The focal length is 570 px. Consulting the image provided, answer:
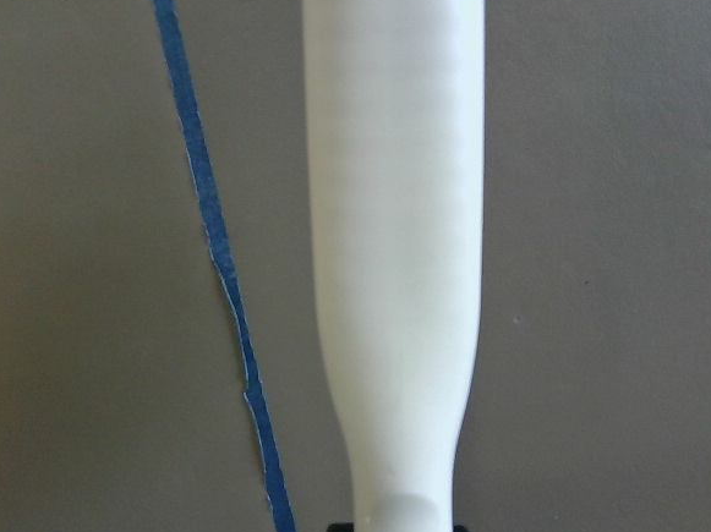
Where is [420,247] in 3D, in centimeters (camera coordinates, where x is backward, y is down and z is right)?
(-10.9, -0.4, 1.2)

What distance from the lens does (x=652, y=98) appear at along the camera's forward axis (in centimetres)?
22.5

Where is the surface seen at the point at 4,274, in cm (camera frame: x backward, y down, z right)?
(-27.9, 0.4, -17.5)

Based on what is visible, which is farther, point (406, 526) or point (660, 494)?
point (660, 494)

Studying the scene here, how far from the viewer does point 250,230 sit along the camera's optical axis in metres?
0.257

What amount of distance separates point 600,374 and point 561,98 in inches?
4.65

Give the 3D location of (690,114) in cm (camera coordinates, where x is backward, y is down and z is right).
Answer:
(-22.4, -6.0, 13.3)

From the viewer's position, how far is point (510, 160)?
236 millimetres

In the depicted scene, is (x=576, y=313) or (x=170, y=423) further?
(x=170, y=423)

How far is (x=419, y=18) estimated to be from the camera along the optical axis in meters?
0.107

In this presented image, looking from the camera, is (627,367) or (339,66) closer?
(339,66)

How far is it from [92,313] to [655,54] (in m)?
0.274

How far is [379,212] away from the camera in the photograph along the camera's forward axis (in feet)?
0.357

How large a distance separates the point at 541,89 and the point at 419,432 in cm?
17.0

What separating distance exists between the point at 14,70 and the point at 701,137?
0.995ft

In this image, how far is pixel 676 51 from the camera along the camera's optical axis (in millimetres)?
221

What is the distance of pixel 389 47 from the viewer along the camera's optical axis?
0.107 m

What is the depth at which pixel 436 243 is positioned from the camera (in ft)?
0.361

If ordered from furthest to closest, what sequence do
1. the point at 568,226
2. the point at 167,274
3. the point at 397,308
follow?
the point at 167,274
the point at 568,226
the point at 397,308

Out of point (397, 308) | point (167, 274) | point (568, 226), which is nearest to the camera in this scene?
point (397, 308)

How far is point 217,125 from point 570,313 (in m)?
0.175

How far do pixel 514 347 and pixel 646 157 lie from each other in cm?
9.5

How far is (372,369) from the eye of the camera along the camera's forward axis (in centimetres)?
11.1
